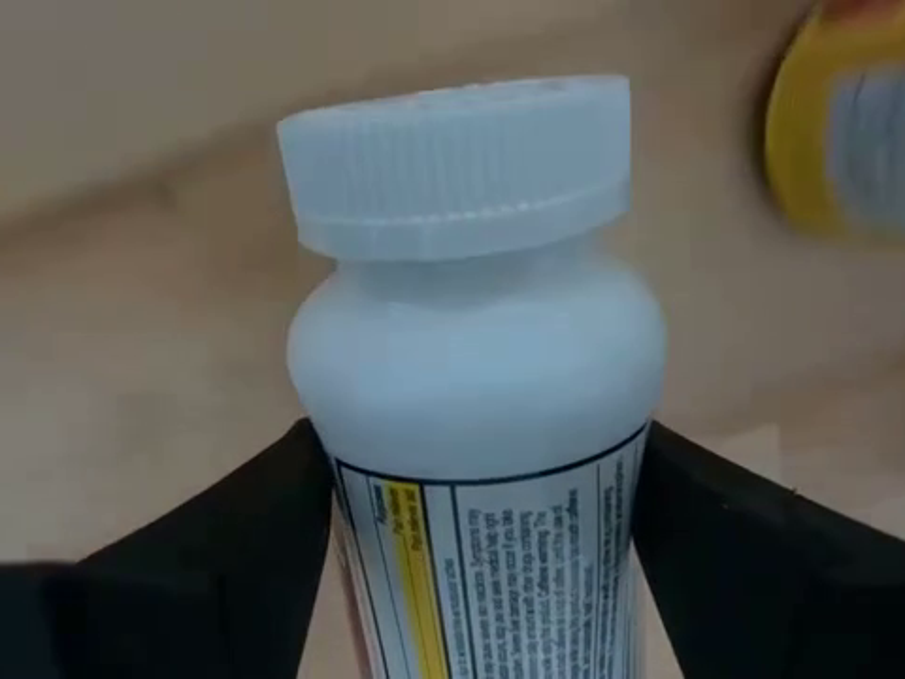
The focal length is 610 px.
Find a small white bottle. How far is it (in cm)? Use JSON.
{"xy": [479, 332], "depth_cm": 7.5}
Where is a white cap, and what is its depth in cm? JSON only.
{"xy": [470, 170], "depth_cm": 6.8}
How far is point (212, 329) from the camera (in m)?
0.17
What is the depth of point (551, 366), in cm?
7.5
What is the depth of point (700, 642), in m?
0.08
